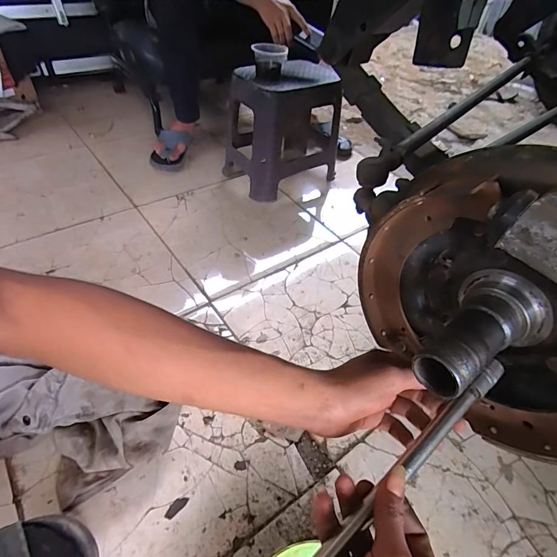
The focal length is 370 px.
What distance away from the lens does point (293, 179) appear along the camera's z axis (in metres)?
1.137

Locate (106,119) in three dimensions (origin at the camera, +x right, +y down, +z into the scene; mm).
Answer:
(-674, -622, 1434)

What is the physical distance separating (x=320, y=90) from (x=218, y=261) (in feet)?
1.624

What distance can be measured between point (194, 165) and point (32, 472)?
0.916 metres

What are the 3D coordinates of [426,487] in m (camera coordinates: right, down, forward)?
(0.232, 0.329, 0.575)

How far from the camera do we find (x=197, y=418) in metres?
0.628

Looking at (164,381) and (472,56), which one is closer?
(164,381)

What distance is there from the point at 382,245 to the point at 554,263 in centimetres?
15.2

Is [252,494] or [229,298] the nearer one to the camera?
[252,494]

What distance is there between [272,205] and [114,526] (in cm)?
81.2

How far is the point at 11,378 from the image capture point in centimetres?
53.2

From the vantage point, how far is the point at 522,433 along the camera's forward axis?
13.16 inches

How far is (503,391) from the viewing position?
36.2cm

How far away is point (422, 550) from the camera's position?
10.55 inches

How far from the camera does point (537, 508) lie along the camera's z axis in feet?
1.867

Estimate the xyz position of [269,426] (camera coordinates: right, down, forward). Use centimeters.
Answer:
(-1.6, 25.4, 63.0)

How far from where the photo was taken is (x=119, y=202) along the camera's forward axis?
1.031m

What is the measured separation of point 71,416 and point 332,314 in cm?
52.3

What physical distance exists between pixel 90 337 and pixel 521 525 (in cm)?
66.4

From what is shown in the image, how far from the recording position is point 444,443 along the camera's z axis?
623 millimetres

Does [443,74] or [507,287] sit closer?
[507,287]

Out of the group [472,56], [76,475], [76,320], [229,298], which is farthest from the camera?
[472,56]

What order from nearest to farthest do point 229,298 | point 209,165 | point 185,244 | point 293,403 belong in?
point 293,403 < point 229,298 < point 185,244 < point 209,165
